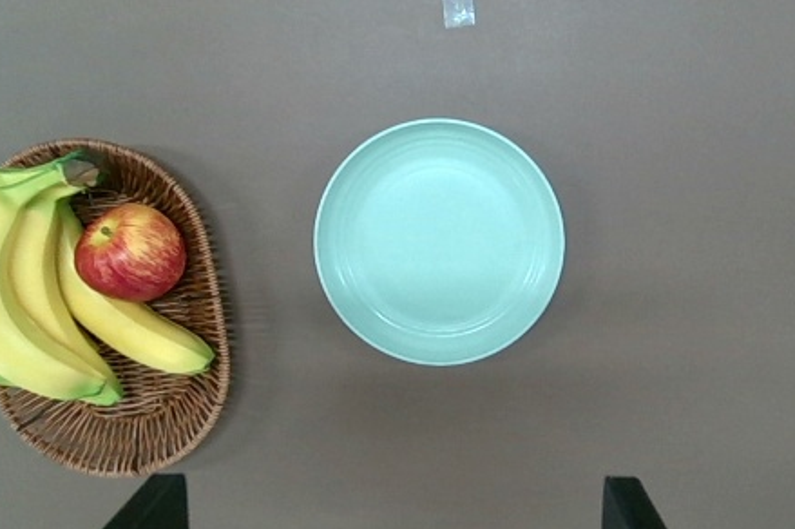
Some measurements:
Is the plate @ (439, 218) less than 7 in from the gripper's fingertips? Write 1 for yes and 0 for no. 0
